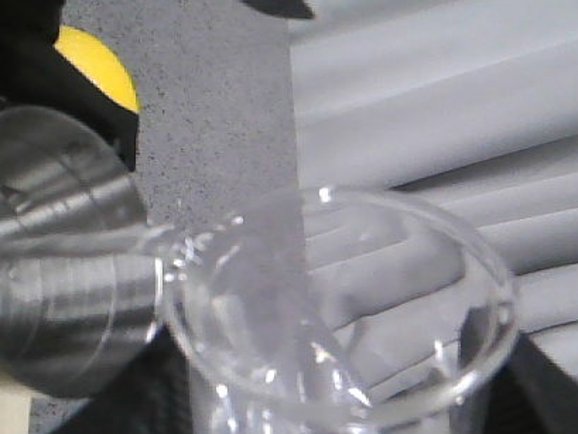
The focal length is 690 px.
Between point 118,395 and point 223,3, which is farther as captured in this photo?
point 223,3

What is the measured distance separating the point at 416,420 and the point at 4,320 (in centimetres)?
7.1

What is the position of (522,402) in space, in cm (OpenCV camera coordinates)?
(3.0, 2.3, 8.8)

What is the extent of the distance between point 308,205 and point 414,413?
4.5 centimetres

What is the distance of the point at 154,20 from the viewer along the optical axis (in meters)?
0.489

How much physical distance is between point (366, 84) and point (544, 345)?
30.5 cm

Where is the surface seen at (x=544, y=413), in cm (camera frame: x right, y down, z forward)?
(3.1, 2.3, 8.3)

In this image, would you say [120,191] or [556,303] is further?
[556,303]

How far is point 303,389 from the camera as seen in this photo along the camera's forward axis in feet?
0.433

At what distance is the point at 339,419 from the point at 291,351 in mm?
48

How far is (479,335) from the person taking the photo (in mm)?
105

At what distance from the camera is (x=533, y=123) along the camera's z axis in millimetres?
578

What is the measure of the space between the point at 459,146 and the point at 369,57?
14.8cm

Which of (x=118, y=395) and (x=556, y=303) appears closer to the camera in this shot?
(x=118, y=395)

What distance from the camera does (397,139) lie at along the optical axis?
24.76 inches

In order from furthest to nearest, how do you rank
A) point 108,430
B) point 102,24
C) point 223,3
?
1. point 223,3
2. point 102,24
3. point 108,430

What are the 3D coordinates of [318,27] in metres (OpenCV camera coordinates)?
(0.031, -0.201, 0.725)

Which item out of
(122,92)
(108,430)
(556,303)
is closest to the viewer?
(108,430)

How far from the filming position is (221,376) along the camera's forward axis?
0.089 metres

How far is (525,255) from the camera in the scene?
54.5 centimetres

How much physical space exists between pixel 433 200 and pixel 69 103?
476 mm

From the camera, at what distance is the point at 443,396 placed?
0.291ft

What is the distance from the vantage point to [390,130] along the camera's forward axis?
0.636 m
